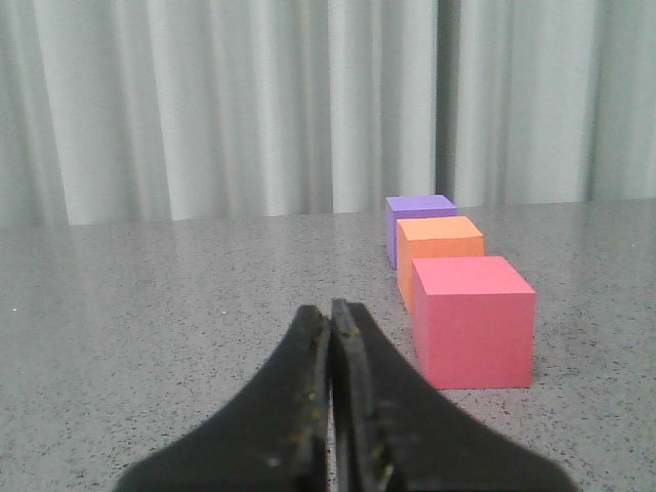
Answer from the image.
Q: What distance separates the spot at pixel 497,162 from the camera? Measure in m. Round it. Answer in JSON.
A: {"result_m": 0.74}
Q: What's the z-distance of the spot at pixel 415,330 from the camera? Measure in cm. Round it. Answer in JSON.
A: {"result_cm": 34}
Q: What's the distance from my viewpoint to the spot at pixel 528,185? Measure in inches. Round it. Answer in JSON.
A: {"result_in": 29}
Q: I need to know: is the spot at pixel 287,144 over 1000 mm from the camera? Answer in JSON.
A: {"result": false}
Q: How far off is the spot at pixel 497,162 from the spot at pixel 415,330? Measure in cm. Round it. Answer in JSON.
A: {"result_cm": 47}
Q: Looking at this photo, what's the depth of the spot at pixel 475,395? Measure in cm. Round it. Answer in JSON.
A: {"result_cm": 29}
